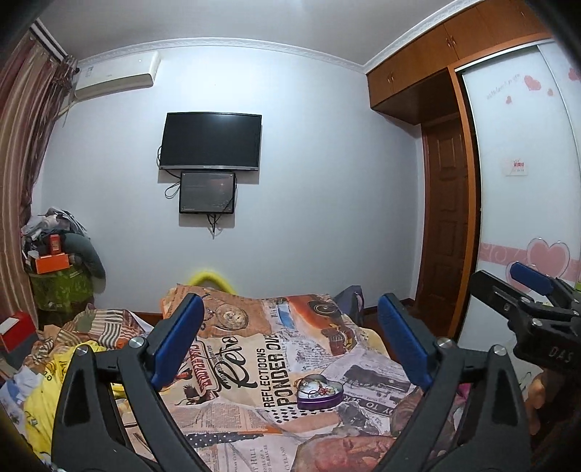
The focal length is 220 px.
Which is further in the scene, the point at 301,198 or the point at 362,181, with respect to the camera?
the point at 362,181

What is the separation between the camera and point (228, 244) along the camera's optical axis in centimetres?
158.3

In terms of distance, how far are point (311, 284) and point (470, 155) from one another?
1524 mm

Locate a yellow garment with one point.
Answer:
(47,385)

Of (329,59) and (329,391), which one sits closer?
(329,391)

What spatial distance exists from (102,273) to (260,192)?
142.2 cm

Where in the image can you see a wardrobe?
(526,182)

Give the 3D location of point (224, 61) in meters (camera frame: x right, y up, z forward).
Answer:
(-0.562, 1.459, 1.404)

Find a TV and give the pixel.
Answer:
(211,142)

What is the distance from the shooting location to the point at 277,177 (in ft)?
5.39

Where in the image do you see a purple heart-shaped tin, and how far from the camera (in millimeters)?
[320,393], 373 millimeters

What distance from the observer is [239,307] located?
0.85 meters

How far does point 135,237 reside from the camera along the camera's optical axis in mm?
1359

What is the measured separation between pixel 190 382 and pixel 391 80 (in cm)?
231.0

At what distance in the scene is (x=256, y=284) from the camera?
1673 millimetres

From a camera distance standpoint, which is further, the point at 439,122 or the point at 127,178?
the point at 439,122

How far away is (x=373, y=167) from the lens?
1.90 metres

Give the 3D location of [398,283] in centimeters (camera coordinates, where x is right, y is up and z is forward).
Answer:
(114.6, -52.6, 214.1)

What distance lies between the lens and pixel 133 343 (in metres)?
0.06

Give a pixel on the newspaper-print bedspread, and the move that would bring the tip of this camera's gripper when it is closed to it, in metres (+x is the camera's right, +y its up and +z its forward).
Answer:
(254, 367), offset (-0.092, -0.302, 0.358)

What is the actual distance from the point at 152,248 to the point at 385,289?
2.14 meters

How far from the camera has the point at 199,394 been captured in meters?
0.36
